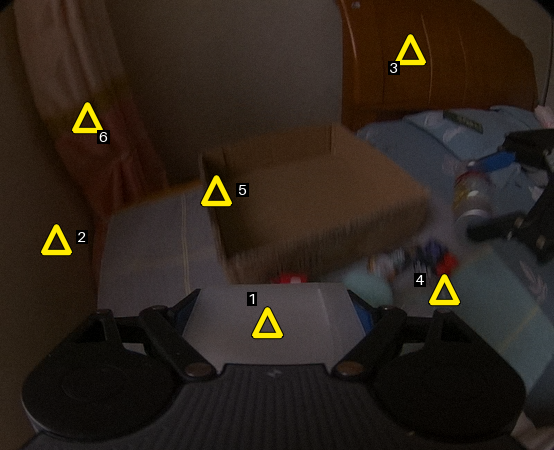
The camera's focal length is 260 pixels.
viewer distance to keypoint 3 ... 0.657 m
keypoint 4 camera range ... 0.261 m
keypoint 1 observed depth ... 0.111 m
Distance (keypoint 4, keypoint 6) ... 0.712 m
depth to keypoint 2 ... 0.429 m
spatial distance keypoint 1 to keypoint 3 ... 1.020 m
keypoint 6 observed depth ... 0.410 m
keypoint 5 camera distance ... 0.414 m
